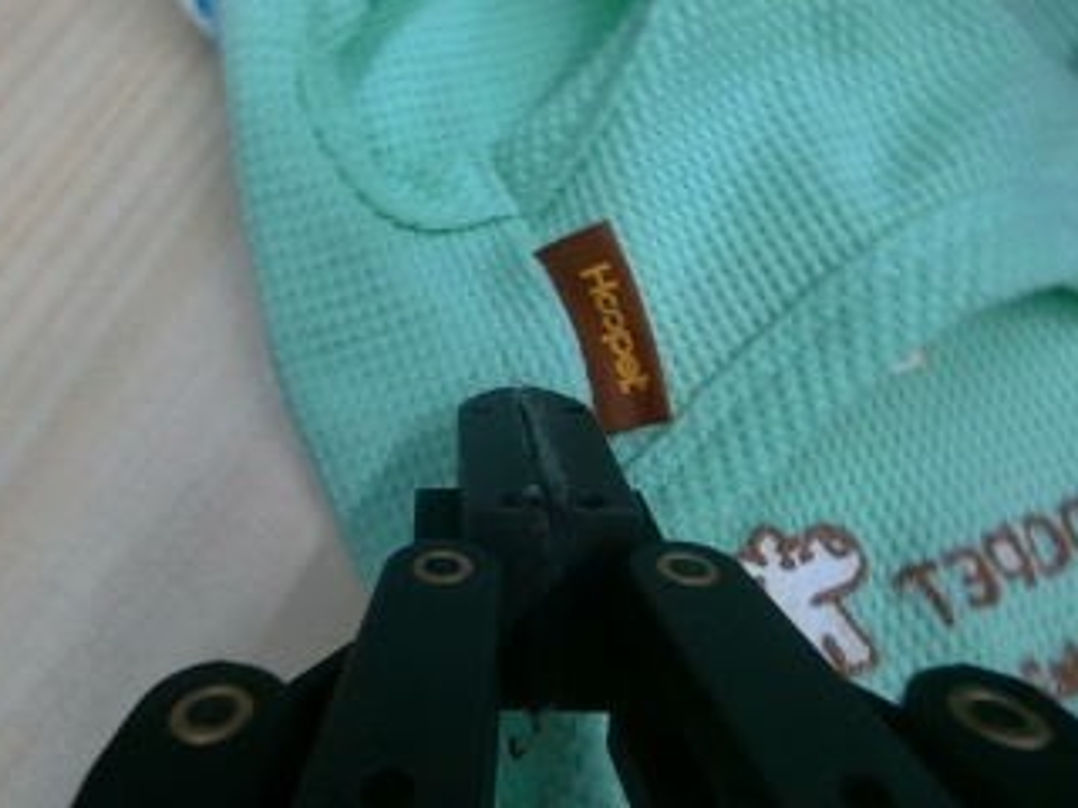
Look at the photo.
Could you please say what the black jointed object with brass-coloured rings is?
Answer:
A gripper
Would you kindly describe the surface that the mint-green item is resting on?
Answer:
It is resting on a pale beige surface with faint streaks.
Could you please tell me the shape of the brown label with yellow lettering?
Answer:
A slightly curved rectangle
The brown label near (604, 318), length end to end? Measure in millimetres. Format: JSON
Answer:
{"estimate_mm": 28}
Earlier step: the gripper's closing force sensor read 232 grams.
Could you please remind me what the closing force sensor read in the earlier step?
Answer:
232 grams
